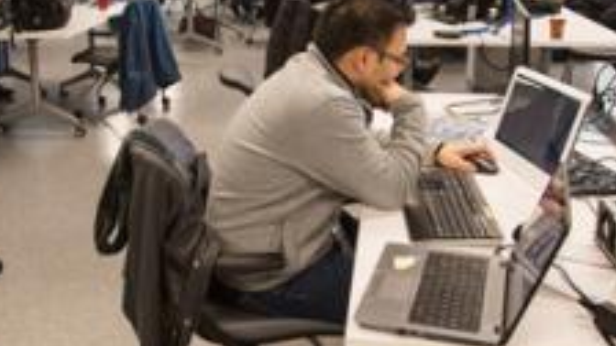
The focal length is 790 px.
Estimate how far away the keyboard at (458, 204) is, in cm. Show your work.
Opposite edges: (404, 217), (494, 217)
Actual size ~ 21.2 cm
Size in the image = 494 - 404 = 90 px
Depth = focal length * actual size / size in the image = 790 * 21.2 / 90 = 186.1 cm
